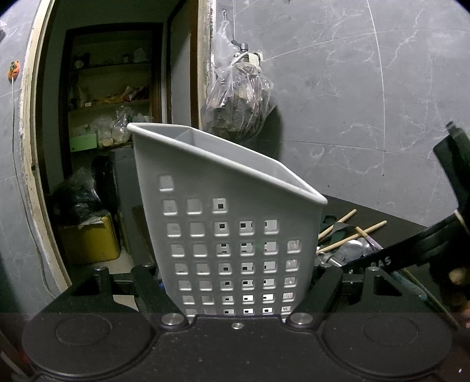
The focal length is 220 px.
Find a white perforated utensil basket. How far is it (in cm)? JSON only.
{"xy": [228, 224], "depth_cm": 9.2}
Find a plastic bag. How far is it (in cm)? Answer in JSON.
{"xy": [237, 106], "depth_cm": 56.8}
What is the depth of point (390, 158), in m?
0.41
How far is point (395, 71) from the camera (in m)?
0.33
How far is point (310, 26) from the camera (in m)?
0.47
